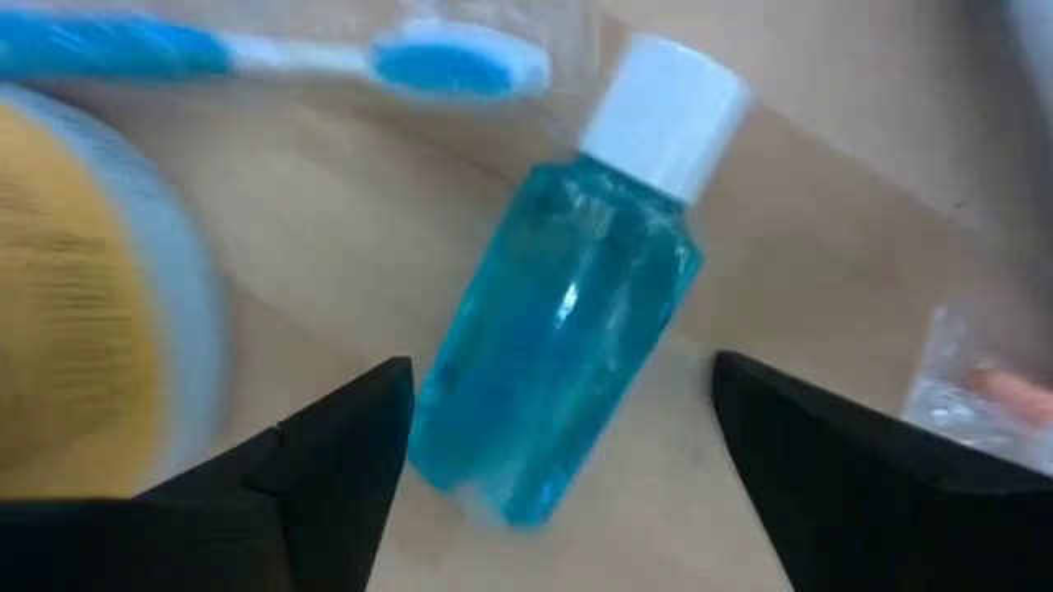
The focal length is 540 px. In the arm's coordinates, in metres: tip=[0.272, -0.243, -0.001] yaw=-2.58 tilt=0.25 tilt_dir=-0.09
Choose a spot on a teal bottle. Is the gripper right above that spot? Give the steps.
Teal bottle: pixel (566, 329)
Where the gripper would land: (575, 382)
Error right in the image ~ -0.001 m
Error up in the image ~ 0.014 m
Image right, in the arm's axes = (cos(yaw), sin(yaw)) = (cos(-2.58), sin(-2.58)) = (-0.846, -0.533)
Image up, in the arm's axes = (-sin(yaw), cos(yaw)) = (0.533, -0.846)
Move = error right * image right + error up * image up = -0.001 * (-0.846, -0.533) + 0.014 * (0.533, -0.846) = (0.008, -0.011) m
Target = tip + move = (0.272, -0.243) + (0.008, -0.011) = (0.280, -0.254) m
Length of the move = sqrt(0.008**2 + (-0.011)**2) = 0.014 m
Lined up (within 0.02 m)? 0.014 < 0.02, so yes
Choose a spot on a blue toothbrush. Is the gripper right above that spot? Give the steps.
Blue toothbrush: pixel (264, 53)
Where the gripper would land: (575, 382)
Error right in the image ~ -0.068 m
Error up in the image ~ 0.066 m
Image right, in the arm's axes = (cos(yaw), sin(yaw)) = (cos(-2.58), sin(-2.58)) = (-0.846, -0.533)
Image up, in the arm's axes = (-sin(yaw), cos(yaw)) = (0.533, -0.846)
Move = error right * image right + error up * image up = -0.068 * (-0.846, -0.533) + 0.066 * (0.533, -0.846) = (0.093, -0.020) m
Target = tip + move = (0.272, -0.243) + (0.093, -0.020) = (0.365, -0.263) m
Length of the move = sqrt(0.093**2 + (-0.020)**2) = 0.095 m
Lined up (within 0.02 m)? 0.095 >= 0.02, so no
